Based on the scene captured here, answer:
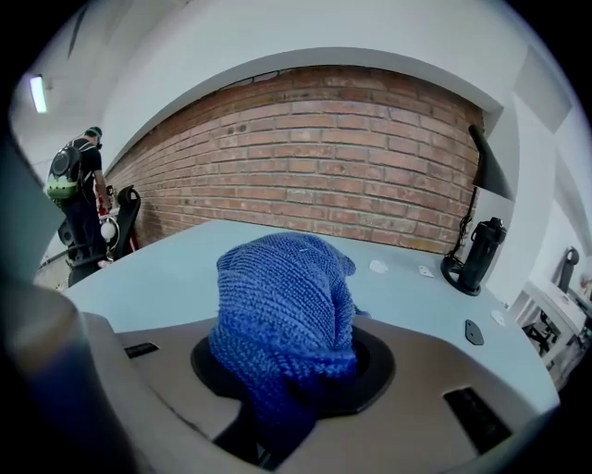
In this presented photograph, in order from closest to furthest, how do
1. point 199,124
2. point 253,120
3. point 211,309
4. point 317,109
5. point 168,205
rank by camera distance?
point 211,309
point 317,109
point 253,120
point 199,124
point 168,205

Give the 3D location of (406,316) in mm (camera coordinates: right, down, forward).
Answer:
(209, 154, 202)

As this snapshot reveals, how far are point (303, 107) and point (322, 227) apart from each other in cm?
48.1

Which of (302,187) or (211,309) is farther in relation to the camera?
(302,187)

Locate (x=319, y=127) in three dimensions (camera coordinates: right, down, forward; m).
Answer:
(0.086, -0.400, 0.439)

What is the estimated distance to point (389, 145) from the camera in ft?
1.297

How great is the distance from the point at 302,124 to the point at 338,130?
0.138 meters

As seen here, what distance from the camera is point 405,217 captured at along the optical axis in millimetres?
460

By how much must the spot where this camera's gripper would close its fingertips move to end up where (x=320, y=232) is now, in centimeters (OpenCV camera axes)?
(10.8, -6.2, 46.7)

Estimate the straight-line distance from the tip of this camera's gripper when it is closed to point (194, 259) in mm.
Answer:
370

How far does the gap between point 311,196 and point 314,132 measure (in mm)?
246

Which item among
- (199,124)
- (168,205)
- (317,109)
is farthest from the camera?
(168,205)

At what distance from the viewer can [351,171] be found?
0.467 metres

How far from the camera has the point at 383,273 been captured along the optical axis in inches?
12.97

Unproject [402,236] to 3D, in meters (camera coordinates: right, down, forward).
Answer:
(0.429, 0.006, 0.484)

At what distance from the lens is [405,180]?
420 mm

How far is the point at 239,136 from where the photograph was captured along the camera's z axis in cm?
53.0

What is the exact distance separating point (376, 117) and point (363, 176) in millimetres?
232

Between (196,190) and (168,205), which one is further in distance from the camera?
(168,205)

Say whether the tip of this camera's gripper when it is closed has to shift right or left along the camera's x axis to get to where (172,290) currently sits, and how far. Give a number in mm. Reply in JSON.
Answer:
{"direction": "left", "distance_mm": 257}

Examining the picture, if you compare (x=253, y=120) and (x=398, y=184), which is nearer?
(x=398, y=184)

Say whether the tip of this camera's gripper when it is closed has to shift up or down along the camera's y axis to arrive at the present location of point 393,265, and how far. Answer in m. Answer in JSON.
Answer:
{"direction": "down", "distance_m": 0.037}

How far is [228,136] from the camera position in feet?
1.780

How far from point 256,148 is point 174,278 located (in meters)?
0.556

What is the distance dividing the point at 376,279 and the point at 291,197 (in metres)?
0.422

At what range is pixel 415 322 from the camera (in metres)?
0.184

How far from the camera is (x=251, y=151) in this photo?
0.540 metres
